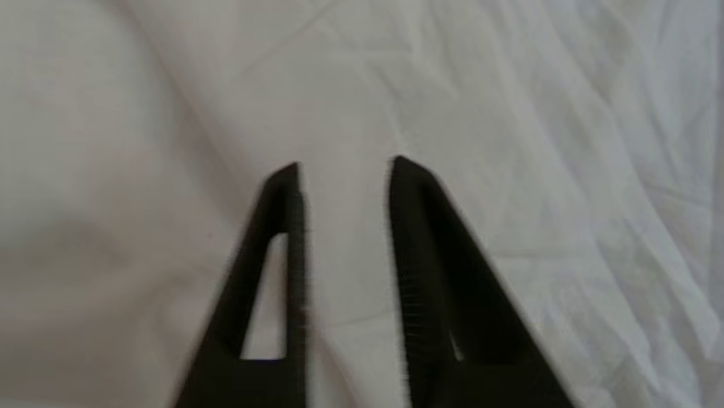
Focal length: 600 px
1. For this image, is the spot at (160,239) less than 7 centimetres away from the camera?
no
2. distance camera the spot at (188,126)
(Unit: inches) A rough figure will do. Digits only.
6
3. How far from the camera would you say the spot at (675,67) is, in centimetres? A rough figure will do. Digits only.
18
